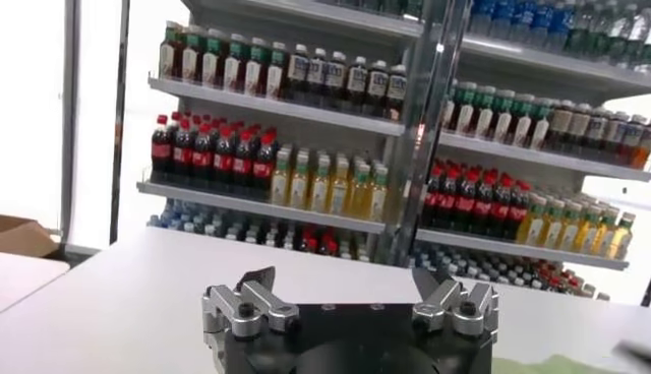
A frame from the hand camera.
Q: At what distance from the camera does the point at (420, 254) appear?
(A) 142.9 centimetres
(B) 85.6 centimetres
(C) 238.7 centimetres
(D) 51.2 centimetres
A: A
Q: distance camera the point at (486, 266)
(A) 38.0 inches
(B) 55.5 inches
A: B
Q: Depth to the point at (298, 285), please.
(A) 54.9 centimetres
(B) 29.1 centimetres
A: A
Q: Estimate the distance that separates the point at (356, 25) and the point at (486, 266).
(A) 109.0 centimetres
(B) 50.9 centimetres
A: A
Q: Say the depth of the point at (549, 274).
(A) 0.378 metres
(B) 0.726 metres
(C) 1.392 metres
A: C
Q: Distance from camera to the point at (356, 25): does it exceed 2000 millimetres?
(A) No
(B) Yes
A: A
